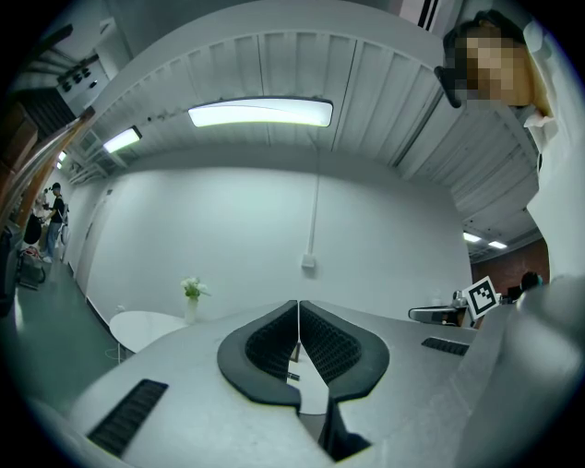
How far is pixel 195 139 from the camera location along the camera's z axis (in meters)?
1.459

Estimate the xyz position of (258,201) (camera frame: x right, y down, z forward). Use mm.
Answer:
(-300, -288, 1210)

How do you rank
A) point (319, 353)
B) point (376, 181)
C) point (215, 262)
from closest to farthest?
point (319, 353) → point (215, 262) → point (376, 181)

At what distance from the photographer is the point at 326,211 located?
119.1cm

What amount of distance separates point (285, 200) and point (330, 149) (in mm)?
885

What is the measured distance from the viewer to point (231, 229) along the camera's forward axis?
1.111 m

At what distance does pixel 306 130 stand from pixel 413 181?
1.489m

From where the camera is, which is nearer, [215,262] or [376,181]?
[215,262]

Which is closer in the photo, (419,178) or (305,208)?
(305,208)

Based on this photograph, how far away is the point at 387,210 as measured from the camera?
1221 mm

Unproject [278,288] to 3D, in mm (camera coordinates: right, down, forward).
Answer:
(-103, 391, 961)

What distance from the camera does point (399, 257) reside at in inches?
41.66

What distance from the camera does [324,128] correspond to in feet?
4.017

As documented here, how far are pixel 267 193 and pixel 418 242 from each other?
1.563 metres

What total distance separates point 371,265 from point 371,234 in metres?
0.279

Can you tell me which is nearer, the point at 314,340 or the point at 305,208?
the point at 314,340

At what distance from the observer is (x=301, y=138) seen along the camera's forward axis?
1.388m

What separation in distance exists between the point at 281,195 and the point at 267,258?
0.579 m

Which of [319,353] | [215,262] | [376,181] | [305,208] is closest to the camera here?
[319,353]

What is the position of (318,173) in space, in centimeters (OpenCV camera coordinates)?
(26.8, -62.5, 134.7)

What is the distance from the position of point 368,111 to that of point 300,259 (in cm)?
148.4

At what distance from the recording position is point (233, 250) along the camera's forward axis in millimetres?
1050

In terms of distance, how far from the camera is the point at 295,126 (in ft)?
4.140
